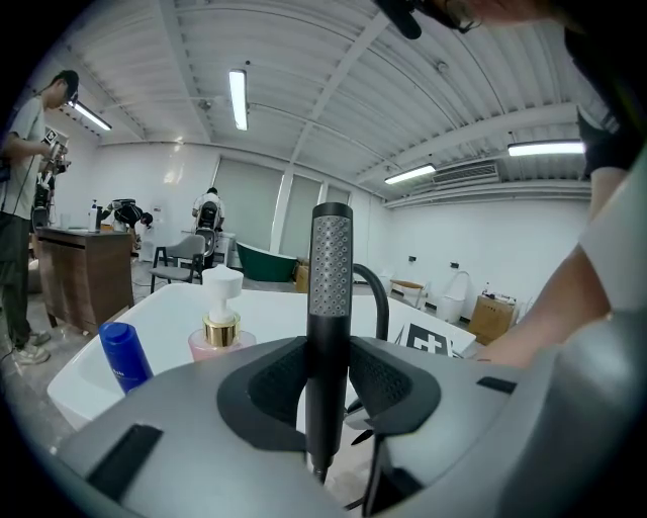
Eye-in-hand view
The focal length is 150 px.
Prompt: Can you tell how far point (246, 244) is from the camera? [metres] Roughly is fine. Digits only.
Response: 3.3

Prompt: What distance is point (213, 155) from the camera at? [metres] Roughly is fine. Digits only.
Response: 2.6

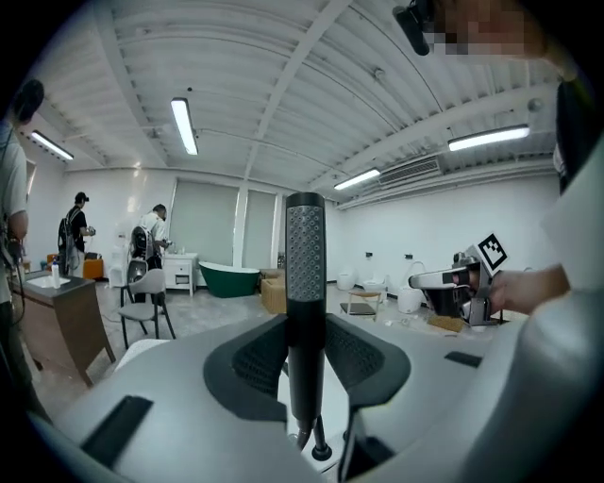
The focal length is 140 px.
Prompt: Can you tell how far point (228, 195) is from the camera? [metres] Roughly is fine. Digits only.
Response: 3.3

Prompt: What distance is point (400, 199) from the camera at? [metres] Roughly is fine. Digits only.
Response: 3.2

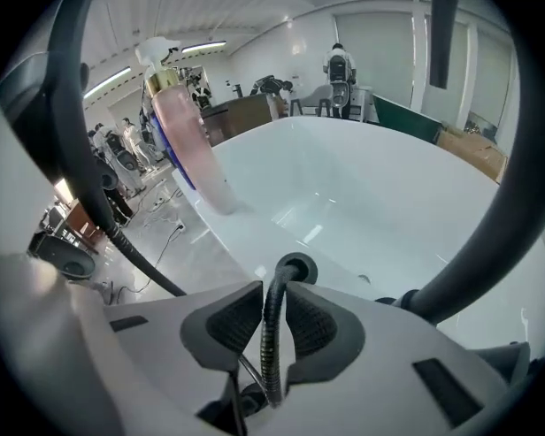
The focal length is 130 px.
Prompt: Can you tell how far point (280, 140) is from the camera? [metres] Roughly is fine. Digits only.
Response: 0.7

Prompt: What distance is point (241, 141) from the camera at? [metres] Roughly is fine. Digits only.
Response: 0.6

